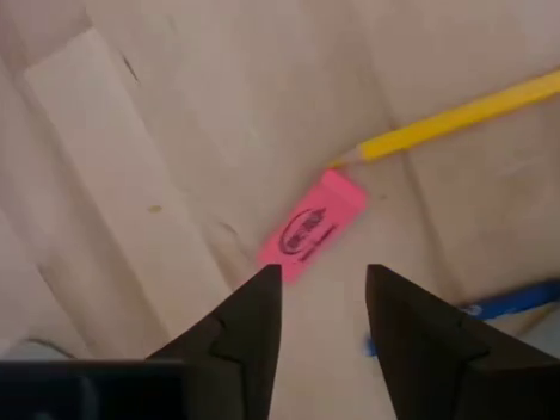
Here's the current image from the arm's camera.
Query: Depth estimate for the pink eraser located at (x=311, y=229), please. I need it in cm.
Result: Roughly 15 cm.
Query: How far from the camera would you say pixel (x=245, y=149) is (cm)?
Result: Roughly 15 cm.
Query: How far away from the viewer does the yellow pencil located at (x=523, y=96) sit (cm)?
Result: Roughly 12 cm.
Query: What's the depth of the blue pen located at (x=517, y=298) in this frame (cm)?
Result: Roughly 14 cm.
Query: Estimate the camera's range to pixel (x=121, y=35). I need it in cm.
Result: Roughly 15 cm.
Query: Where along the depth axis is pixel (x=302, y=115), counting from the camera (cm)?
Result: Roughly 15 cm.
